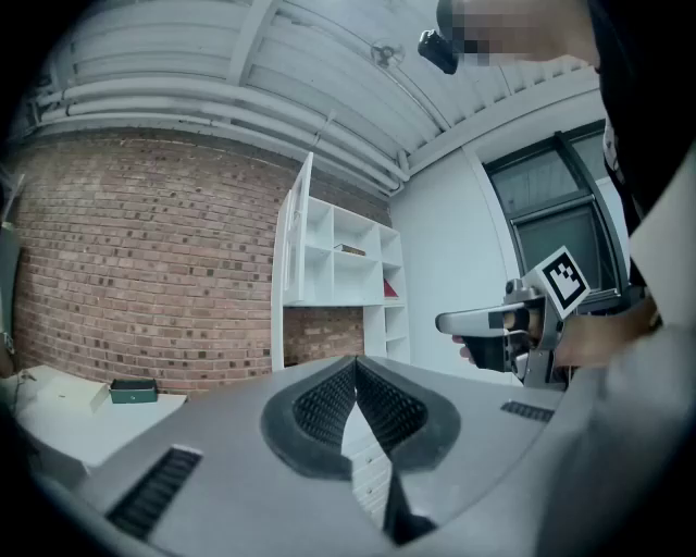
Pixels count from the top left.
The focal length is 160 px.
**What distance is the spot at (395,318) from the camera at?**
Around 1.343 m.

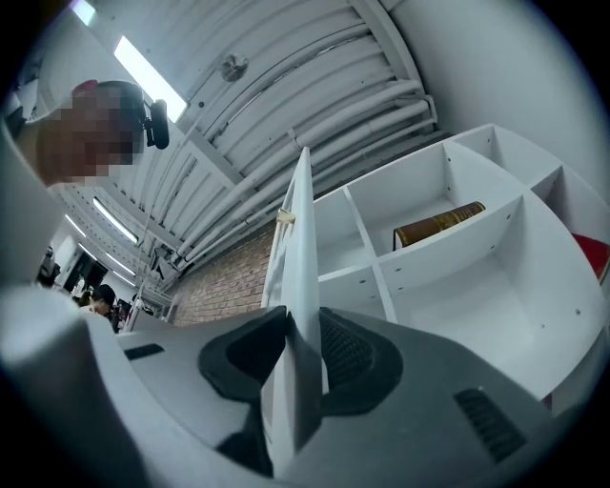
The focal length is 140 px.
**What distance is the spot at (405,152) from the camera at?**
Around 0.873 m.

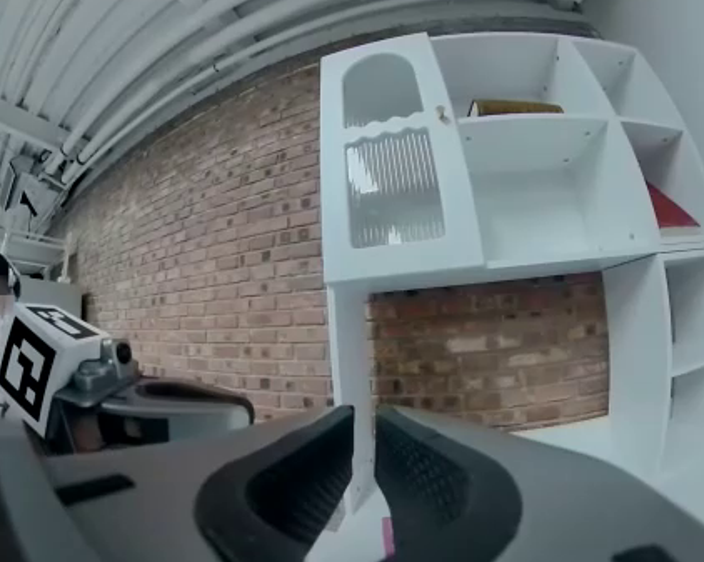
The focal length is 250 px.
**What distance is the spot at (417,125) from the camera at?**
Around 0.467 m.

